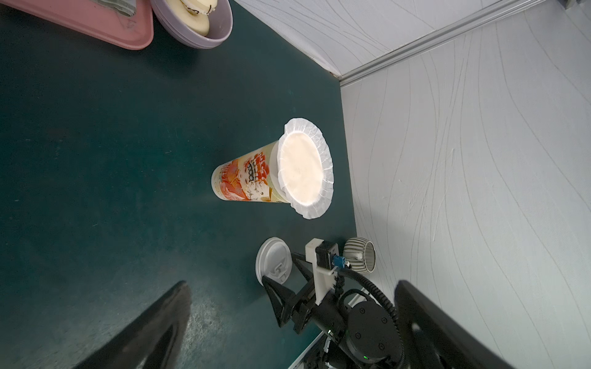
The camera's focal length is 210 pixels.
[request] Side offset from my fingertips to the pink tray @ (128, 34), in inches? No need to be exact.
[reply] Looks like 8 inches left.
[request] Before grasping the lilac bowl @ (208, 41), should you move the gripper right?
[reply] no
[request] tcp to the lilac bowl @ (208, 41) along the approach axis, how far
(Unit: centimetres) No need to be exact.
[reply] Around 28 centimetres to go.
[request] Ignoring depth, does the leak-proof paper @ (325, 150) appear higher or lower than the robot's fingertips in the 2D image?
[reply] In the 2D image, the leak-proof paper @ (325, 150) appears higher than the robot's fingertips.
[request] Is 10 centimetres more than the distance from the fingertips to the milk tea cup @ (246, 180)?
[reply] no
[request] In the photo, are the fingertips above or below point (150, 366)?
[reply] In the photo, the fingertips are above point (150, 366).
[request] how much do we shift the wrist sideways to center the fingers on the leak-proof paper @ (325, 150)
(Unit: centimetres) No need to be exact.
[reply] I'd say 4 centimetres right.
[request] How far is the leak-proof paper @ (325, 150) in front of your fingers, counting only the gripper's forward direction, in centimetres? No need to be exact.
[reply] Roughly 20 centimetres.
